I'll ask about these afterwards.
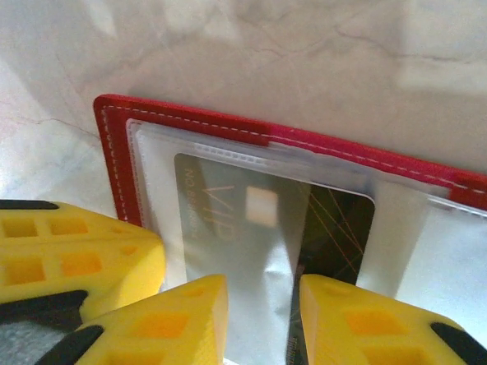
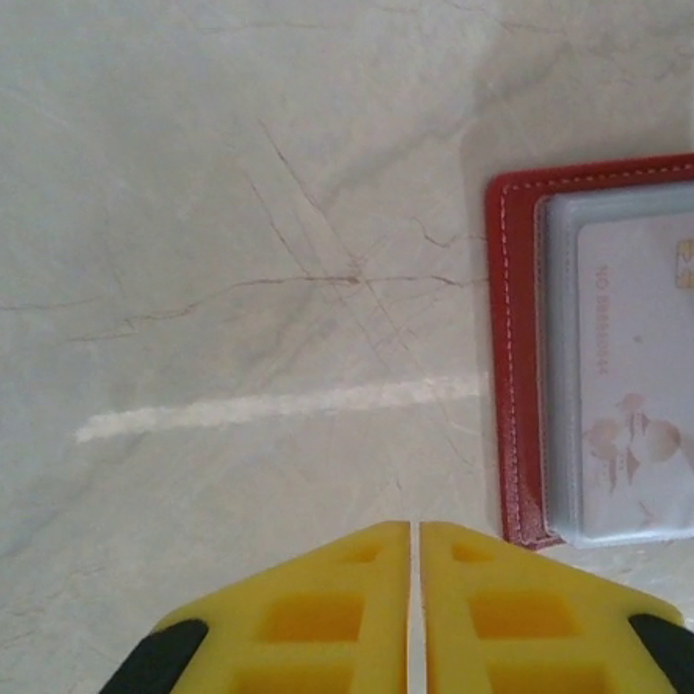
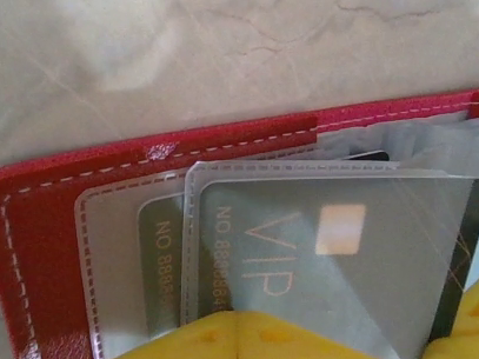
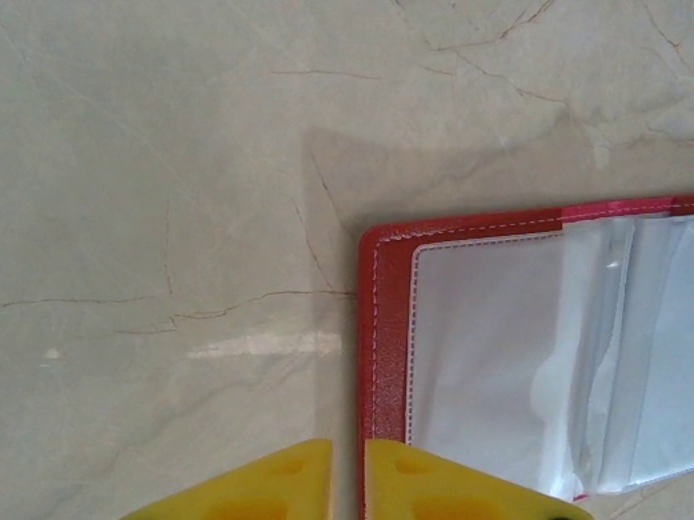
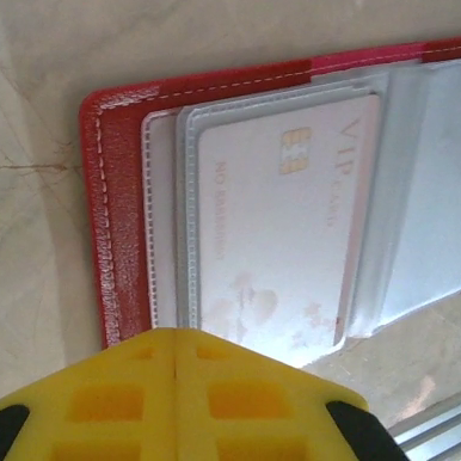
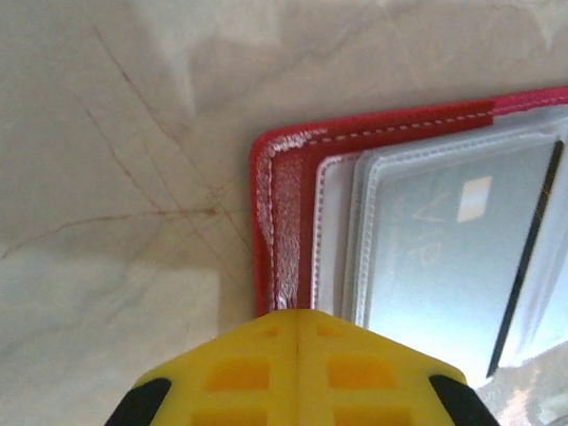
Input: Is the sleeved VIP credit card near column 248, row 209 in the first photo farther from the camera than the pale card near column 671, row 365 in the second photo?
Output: No
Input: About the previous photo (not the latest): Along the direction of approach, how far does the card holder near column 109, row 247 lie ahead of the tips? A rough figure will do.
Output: About 2 centimeters
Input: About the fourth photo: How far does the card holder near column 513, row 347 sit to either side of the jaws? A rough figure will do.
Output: 5 centimeters right
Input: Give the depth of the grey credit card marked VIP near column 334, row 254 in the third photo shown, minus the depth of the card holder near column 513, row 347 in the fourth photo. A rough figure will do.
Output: -5 centimeters
